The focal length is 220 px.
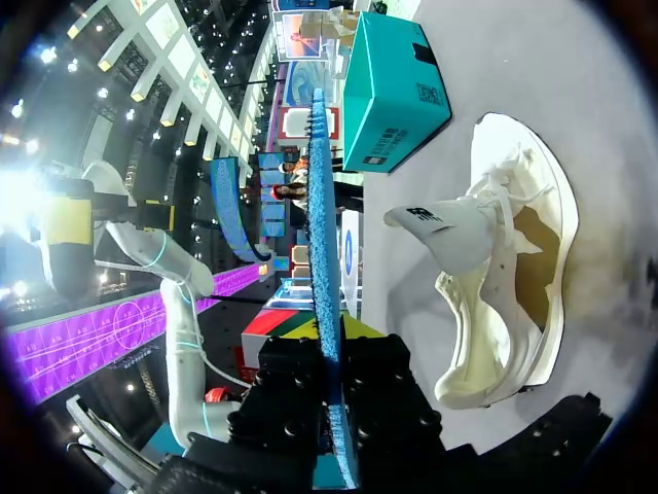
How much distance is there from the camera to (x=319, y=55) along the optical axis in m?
5.43

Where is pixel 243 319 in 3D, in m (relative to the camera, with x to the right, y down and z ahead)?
(-3.148, 2.880, 6.740)

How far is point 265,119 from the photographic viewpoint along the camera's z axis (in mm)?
7447

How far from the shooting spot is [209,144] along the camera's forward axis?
6.20 m

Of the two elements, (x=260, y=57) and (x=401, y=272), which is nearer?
(x=401, y=272)

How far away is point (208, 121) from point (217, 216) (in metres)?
3.48

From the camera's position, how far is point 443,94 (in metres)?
0.28

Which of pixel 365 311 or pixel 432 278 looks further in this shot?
pixel 365 311

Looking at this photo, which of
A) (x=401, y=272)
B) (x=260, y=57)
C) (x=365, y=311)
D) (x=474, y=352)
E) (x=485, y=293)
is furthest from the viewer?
(x=260, y=57)

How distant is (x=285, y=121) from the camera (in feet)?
23.04

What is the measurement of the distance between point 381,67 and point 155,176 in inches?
256.73

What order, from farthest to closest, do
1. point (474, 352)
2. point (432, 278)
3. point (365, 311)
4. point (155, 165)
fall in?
point (155, 165) → point (365, 311) → point (432, 278) → point (474, 352)

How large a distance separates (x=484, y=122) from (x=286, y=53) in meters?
8.48

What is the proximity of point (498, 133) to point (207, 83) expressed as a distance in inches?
330.49

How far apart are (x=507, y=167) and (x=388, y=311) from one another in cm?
56.8

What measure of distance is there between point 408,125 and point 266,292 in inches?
309.29

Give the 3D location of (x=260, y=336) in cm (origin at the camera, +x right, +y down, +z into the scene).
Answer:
(-170.2, 231.3, 451.0)

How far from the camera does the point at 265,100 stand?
7293mm

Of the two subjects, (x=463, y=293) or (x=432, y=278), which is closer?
(x=463, y=293)

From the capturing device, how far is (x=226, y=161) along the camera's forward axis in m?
6.51

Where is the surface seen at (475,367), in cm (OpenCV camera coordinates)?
(13.2, 12.2, 14.4)

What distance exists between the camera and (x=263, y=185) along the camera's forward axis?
7.21 metres

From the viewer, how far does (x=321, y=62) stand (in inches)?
231.21
